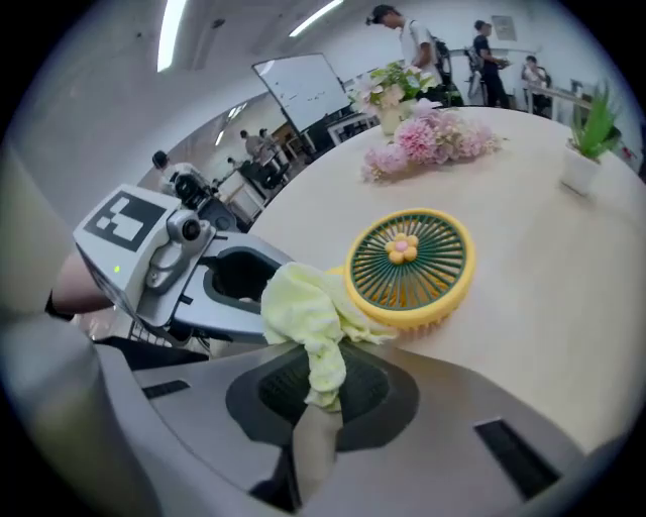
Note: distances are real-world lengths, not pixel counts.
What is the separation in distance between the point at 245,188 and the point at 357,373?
2.696 metres

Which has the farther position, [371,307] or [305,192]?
[305,192]

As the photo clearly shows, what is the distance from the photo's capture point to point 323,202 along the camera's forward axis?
265 mm

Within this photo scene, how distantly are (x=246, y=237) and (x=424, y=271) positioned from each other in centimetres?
15.2

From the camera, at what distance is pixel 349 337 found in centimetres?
9.8

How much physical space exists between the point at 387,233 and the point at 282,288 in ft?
0.269

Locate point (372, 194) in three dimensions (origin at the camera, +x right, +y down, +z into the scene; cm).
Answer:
(6.7, -9.8, 20.4)

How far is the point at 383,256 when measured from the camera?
9.4 cm

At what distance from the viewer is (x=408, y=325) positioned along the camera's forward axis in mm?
71

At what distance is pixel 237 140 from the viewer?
3.074 metres

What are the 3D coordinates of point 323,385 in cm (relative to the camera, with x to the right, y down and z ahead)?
(-0.2, 7.9, 8.3)

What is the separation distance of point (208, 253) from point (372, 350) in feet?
0.490

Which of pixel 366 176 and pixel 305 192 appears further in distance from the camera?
pixel 305 192

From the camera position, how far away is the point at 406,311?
70mm

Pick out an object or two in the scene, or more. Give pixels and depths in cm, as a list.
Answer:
- pale yellow-green cloth (308, 313): 9.3 cm

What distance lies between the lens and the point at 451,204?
0.417ft

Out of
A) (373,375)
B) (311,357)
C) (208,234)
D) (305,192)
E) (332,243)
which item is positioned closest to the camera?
(373,375)

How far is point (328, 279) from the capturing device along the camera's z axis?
0.356ft
